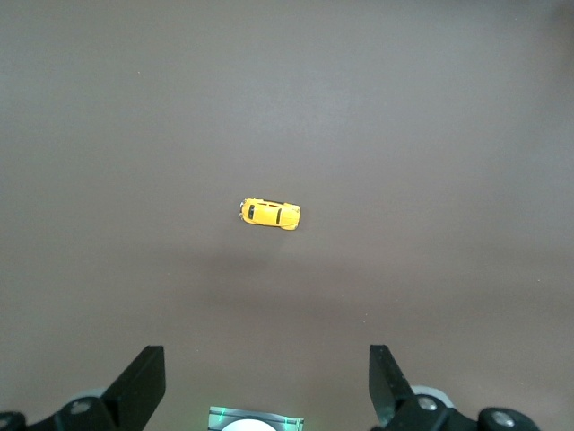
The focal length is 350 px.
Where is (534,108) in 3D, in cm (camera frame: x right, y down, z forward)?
(44.2, -20.0, 62.0)

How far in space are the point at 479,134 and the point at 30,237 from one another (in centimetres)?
86.3

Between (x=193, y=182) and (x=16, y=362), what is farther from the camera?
(x=16, y=362)

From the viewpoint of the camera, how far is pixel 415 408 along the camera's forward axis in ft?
0.33

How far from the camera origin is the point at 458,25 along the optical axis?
600 millimetres

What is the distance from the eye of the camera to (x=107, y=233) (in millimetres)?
659

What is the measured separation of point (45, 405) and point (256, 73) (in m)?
0.79

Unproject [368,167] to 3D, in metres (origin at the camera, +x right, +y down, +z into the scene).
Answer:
(0.144, -0.095, 0.638)

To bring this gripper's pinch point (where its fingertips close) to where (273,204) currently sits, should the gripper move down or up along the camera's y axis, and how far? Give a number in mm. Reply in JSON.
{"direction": "up", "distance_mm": 89}

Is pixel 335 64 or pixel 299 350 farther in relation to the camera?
pixel 299 350

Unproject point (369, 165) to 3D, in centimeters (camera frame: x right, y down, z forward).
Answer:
(14.7, -9.9, 63.8)

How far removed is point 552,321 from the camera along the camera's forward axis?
67.9 cm

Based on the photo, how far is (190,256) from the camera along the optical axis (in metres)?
0.67

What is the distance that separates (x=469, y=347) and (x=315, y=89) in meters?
0.58

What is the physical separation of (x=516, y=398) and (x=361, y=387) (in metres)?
0.32

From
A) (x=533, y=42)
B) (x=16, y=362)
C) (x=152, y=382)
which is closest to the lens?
(x=152, y=382)

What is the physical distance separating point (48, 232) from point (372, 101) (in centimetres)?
65.5

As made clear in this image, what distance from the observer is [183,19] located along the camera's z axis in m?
0.60

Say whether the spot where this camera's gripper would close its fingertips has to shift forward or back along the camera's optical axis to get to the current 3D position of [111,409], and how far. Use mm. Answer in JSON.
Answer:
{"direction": "back", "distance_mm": 53}

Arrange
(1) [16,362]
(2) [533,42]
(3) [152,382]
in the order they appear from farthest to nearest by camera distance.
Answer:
1. (1) [16,362]
2. (2) [533,42]
3. (3) [152,382]

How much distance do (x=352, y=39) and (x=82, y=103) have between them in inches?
19.65

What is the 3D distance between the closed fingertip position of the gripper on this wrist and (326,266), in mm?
509

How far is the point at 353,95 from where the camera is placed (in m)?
0.62

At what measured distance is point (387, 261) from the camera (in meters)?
0.66

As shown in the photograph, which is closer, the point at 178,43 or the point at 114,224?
the point at 178,43

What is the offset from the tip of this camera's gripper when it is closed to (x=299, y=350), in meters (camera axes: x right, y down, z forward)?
(0.029, 0.199, 0.527)

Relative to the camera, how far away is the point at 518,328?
68.2cm
